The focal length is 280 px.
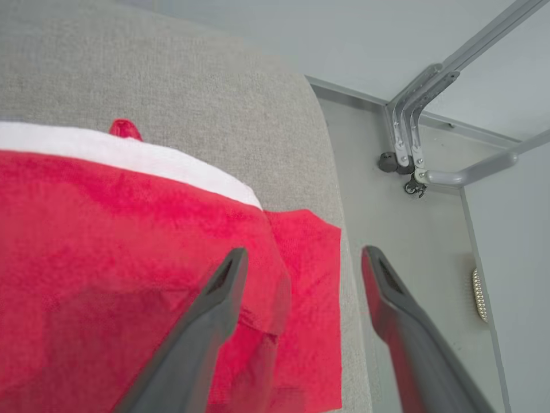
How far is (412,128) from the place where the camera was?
842 mm

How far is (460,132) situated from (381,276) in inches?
45.78

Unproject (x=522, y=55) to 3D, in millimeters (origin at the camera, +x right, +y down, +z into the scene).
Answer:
(629, -386, 675)

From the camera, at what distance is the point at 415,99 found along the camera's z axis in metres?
0.78

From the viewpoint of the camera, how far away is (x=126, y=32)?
0.804 ft

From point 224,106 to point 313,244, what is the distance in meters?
0.14

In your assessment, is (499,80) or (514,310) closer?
(514,310)

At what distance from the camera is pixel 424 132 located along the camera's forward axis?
0.94 meters

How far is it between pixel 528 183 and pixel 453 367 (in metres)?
0.79

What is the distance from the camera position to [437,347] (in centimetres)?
6.2

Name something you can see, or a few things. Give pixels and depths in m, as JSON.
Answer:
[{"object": "grey metal frame post", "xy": [413, 138], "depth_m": 0.831}]

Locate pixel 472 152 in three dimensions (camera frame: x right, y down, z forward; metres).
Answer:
(0.745, -0.204, 1.013)

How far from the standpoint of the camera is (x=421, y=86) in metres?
0.74

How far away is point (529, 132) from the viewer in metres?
1.01

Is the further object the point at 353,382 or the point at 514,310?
the point at 514,310

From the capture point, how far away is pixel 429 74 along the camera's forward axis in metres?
0.70

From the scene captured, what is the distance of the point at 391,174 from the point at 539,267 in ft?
1.39

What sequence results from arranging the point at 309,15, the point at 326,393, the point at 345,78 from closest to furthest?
the point at 326,393, the point at 309,15, the point at 345,78
